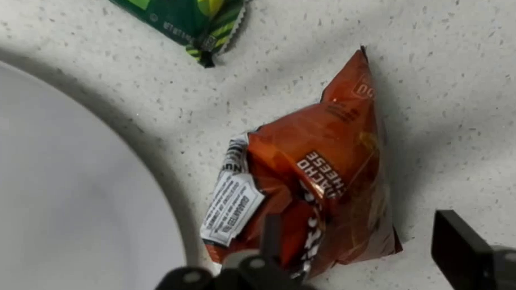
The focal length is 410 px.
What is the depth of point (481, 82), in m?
0.26
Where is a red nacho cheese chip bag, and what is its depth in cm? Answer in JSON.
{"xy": [301, 171], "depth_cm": 18.5}
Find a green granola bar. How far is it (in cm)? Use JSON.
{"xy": [194, 17], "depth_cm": 19.7}
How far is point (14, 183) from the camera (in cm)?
22.9
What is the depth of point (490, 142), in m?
0.28
